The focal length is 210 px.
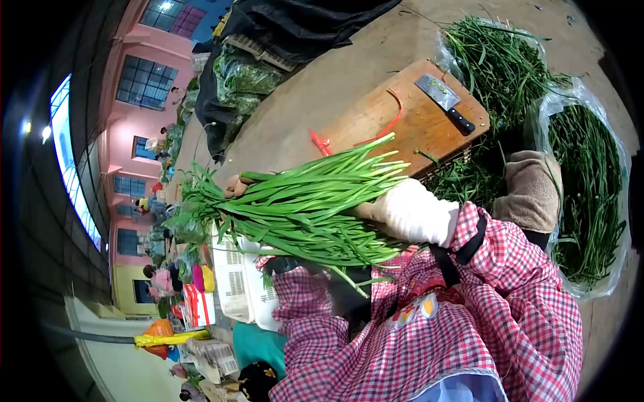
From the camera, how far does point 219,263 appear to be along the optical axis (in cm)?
117.1

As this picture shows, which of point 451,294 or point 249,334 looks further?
point 249,334

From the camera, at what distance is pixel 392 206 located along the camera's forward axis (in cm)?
25.9

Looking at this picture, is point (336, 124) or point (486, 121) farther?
point (336, 124)

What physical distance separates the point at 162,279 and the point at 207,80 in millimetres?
2436

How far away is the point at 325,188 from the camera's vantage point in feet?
1.00

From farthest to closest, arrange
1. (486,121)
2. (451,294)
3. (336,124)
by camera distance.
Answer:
1. (336,124)
2. (486,121)
3. (451,294)

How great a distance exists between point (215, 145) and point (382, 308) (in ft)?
7.46

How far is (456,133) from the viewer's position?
48.5cm

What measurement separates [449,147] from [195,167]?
632 millimetres

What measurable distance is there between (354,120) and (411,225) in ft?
1.88

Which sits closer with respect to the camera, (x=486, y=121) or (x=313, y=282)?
(x=313, y=282)

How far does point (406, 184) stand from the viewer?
0.912ft

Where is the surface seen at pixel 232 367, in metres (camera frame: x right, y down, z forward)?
(-1.090, 1.801, 1.513)

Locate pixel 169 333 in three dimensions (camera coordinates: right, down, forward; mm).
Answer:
(-1978, 1592, 1535)

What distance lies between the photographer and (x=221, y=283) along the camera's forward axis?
115.7 centimetres

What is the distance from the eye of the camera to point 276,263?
330 millimetres

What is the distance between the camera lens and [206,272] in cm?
192.3

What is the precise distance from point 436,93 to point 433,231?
52.1 centimetres

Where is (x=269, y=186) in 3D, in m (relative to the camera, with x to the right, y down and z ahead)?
(-0.094, -0.026, 0.301)

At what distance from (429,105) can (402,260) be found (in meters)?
0.48

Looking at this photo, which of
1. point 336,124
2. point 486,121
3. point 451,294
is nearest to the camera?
point 451,294

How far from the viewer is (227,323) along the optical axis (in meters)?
1.80
